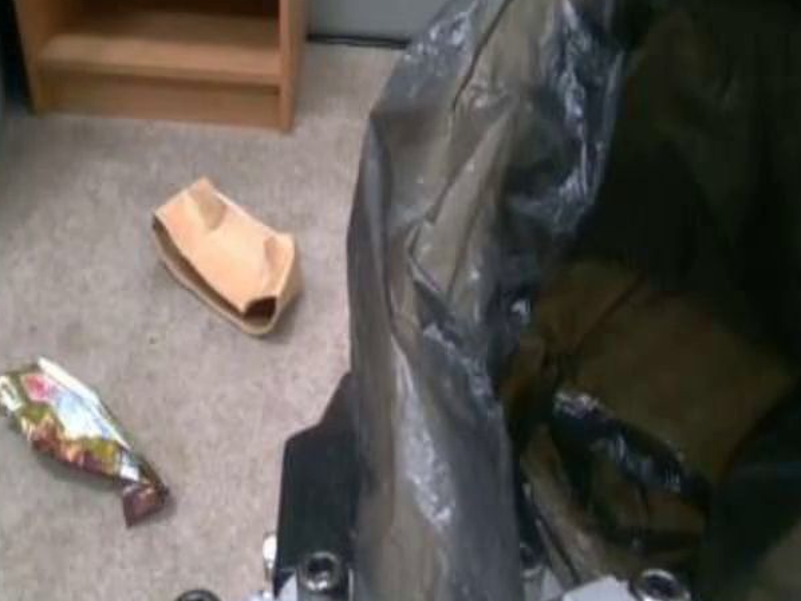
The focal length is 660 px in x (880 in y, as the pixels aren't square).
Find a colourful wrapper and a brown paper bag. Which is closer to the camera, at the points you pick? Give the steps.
Colourful wrapper: at (56, 411), depth ≈ 60.3 cm
Brown paper bag: at (240, 264), depth ≈ 72.9 cm
Comparison: 60.3 < 72.9
Closer: colourful wrapper
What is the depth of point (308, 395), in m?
0.67
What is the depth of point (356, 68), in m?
1.15
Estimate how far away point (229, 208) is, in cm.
76.5
